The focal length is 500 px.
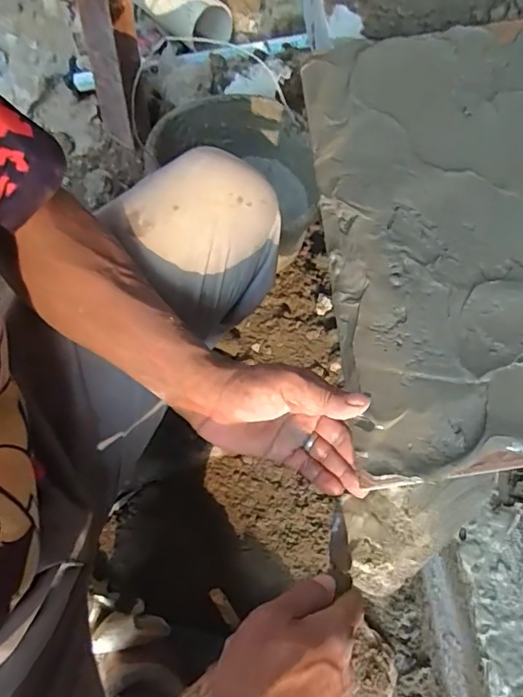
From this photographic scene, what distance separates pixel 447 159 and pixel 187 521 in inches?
21.09

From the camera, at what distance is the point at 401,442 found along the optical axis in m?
0.362

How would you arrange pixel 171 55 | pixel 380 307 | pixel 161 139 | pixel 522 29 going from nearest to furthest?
pixel 380 307 → pixel 522 29 → pixel 161 139 → pixel 171 55

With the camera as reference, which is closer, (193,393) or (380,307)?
(193,393)

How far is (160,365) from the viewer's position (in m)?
0.376

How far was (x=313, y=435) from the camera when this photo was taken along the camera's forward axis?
0.392m

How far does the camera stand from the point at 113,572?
2.104 feet

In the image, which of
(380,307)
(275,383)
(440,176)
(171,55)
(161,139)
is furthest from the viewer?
(171,55)

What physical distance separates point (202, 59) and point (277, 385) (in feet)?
2.471

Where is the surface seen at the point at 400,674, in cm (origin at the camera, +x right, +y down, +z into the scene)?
(16.9, 38.9, 55.8)

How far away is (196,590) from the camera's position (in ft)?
2.097

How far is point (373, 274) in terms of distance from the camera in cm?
42.9

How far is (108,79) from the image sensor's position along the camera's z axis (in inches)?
31.84

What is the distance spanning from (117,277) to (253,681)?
0.912 ft

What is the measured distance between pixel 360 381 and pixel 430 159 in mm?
243

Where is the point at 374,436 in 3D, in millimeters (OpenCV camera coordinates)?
(89, 67, 367)

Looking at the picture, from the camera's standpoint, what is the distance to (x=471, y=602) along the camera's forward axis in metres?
0.385

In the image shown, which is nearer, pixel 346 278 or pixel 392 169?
pixel 346 278

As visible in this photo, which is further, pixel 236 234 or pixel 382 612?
pixel 382 612

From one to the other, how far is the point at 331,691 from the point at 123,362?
25.8cm

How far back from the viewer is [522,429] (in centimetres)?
33.7

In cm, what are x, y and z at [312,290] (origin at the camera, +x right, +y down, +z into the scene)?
(8.5, -8.4, 75.4)

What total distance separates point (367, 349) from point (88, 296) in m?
0.209
